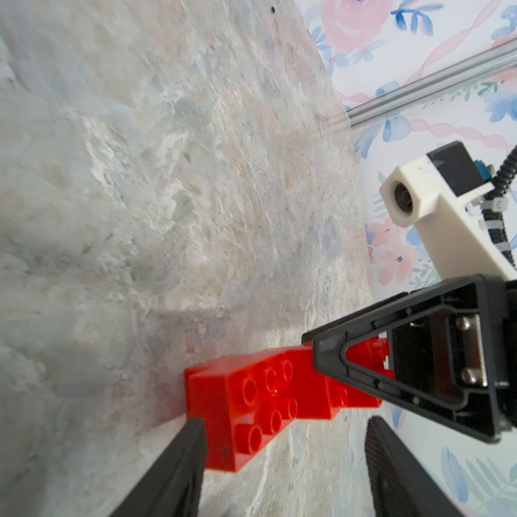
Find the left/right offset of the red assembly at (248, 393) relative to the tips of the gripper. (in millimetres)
15 mm to the left
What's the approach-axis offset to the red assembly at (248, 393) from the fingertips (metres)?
0.017 m
